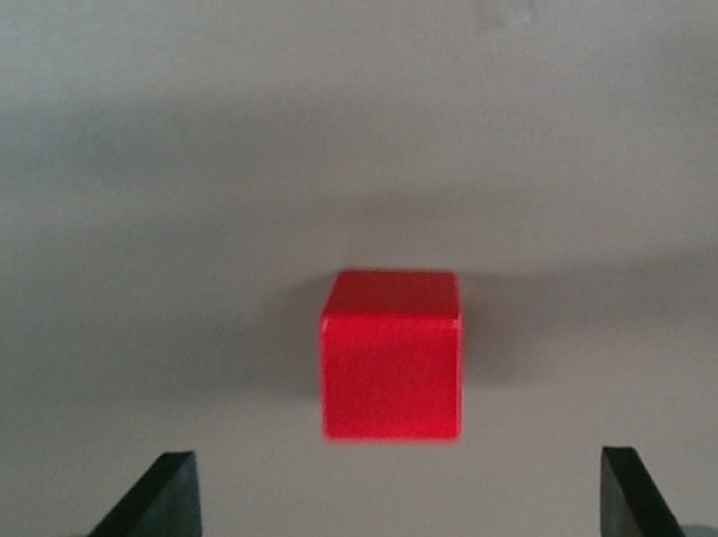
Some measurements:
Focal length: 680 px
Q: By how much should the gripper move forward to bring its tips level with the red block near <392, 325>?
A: About 7.3 centimeters along the axis.
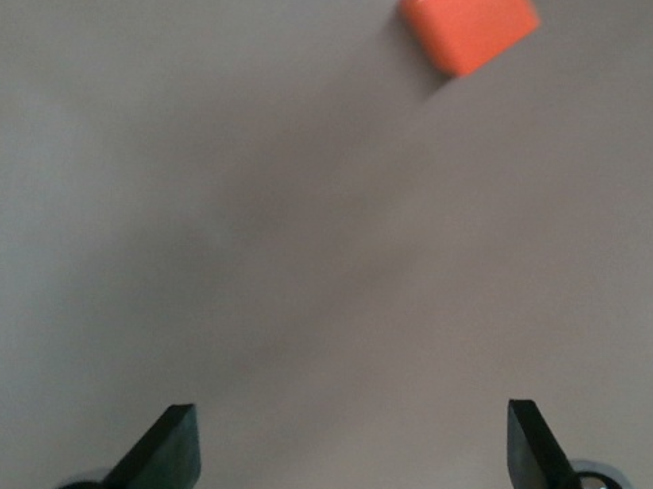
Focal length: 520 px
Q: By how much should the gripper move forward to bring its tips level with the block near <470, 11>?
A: About 12.3 centimeters along the axis.
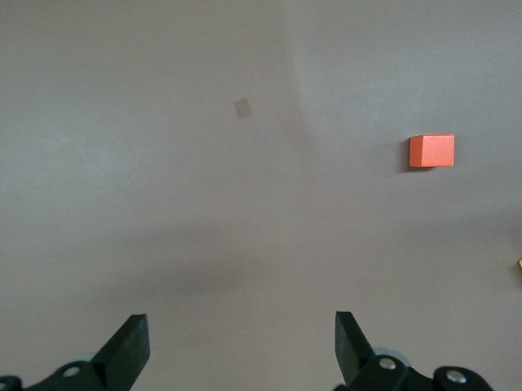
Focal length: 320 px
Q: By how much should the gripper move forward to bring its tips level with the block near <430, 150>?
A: About 33.2 centimeters along the axis.
